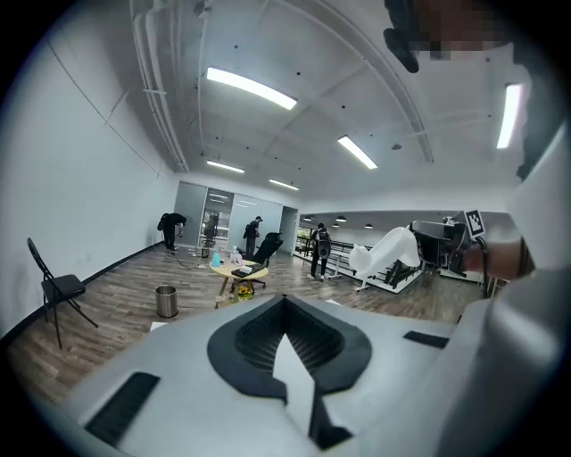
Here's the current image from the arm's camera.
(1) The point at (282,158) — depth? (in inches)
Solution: roughly 180.1 in
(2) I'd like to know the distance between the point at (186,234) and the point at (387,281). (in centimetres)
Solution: roughly 689.1 cm
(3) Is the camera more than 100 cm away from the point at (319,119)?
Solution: yes
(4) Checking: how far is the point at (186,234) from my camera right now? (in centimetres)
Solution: roughly 440.5 cm
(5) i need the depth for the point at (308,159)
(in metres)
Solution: roughly 4.350 m
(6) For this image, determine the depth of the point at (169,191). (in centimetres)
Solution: roughly 378.0 cm
